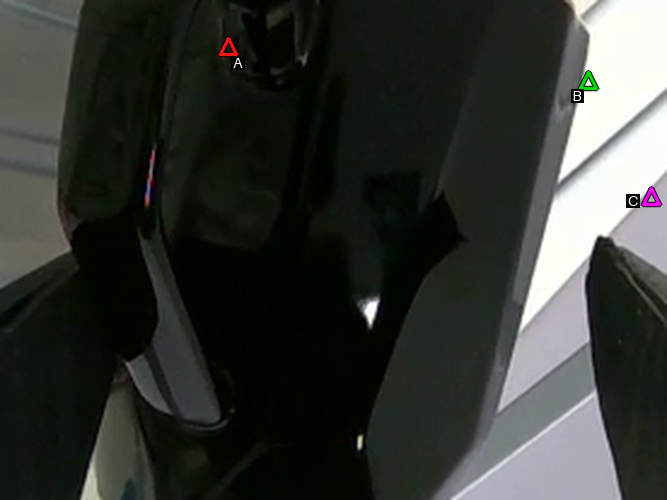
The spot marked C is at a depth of 45.8 cm.
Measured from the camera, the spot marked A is 13.7 cm away.
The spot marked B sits 34.3 cm from the camera.
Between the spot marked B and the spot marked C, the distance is 13.5 cm.
